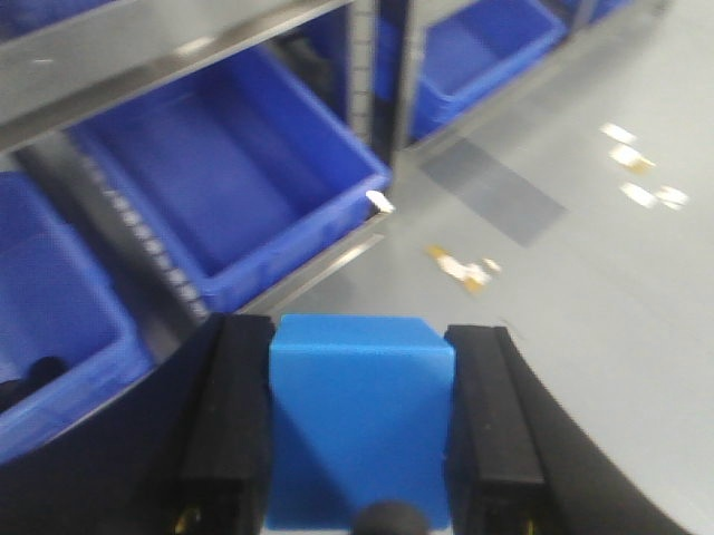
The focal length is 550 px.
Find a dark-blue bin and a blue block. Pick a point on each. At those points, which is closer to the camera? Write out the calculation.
Dark-blue bin: pixel (247, 177), depth ≈ 109.9 cm
Blue block: pixel (360, 385), depth ≈ 11.0 cm
Compare the depths: 11.0 < 109.9
Answer: blue block
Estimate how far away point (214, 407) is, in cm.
9.1
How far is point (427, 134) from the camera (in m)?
1.289
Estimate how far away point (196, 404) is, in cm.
8.9
